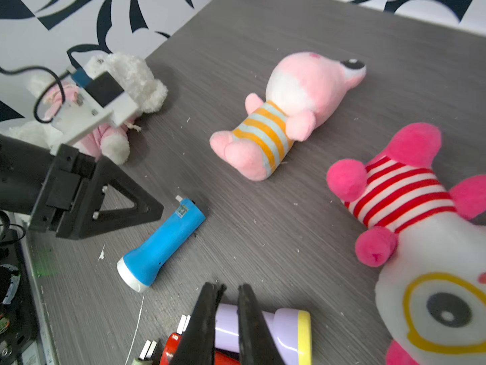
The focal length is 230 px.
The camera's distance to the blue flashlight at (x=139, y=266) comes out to 0.27 m.
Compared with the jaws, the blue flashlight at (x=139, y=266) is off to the left.
